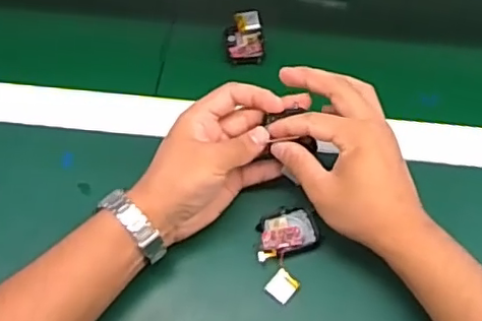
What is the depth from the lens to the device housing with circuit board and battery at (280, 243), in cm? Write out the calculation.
Edge pixels: (281, 208), (285, 304)
Physical size parallel to the image plane ~ 7.5 cm
Size in pixels = sqrt((285 - 281)**2 + (304 - 208)**2) = 96 px
Focal length ~ 610 px
Distance from the camera = focal length * physical size / size in pixels = 610 * 7.5 / 96 = 47.7 cm
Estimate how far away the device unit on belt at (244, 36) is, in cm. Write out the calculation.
Edge pixels: (245, 10), (245, 63)
Physical size parallel to the image plane ~ 5.2 cm
Size in pixels = 63 - 10 = 53 px
Distance from the camera = focal length * physical size / size in pixels = 610 * 5.2 / 53 = 59.8 cm
